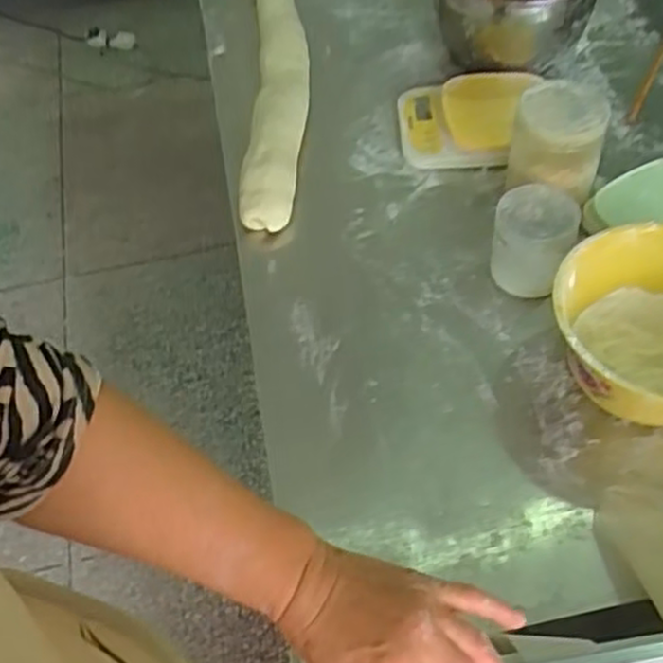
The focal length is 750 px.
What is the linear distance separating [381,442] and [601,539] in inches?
8.42

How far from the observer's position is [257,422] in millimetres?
1629

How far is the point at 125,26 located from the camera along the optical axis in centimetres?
241.7

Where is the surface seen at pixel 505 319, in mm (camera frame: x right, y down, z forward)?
(181, -12, 774)

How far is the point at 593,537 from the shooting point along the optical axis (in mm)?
619

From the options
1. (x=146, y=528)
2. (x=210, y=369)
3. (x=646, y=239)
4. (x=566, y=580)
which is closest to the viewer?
(x=146, y=528)

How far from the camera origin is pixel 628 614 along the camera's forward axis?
0.58m

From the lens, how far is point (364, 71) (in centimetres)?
106.4

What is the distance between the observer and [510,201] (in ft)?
2.51

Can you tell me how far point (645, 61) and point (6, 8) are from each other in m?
2.07

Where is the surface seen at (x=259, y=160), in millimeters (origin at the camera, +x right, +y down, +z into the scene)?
(-81, -193, 885)

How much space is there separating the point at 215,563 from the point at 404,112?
2.323 feet

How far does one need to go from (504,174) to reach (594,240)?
0.23m

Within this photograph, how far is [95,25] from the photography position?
246.6cm

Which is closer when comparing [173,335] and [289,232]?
[289,232]

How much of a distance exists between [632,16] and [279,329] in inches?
28.72

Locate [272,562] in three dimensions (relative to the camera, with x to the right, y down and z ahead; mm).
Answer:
(-34, 133, 425)

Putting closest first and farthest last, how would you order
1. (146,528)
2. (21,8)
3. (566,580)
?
1. (146,528)
2. (566,580)
3. (21,8)

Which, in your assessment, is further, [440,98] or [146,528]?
[440,98]

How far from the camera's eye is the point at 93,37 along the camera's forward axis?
8.033ft

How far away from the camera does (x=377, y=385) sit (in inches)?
29.01

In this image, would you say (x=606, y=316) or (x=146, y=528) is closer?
(x=146, y=528)

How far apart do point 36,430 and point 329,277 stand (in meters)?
0.50
